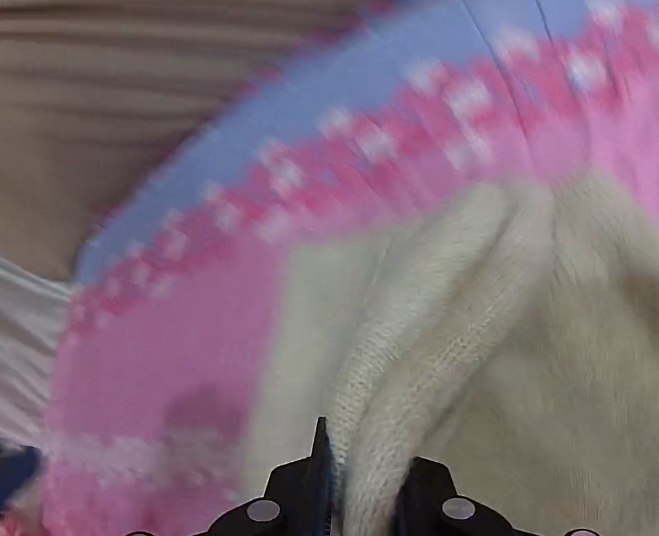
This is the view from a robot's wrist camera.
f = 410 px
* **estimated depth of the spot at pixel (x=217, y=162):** 52.0 centimeters
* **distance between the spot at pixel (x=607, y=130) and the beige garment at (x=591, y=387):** 17.4 centimeters
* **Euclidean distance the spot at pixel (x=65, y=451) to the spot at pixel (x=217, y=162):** 54.0 centimeters
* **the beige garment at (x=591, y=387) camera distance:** 15.3 centimeters
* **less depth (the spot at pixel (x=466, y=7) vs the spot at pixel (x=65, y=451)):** the spot at pixel (x=466, y=7)
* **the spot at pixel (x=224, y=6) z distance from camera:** 35.9 centimeters
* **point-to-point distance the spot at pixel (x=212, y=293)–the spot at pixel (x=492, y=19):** 39.2 centimeters
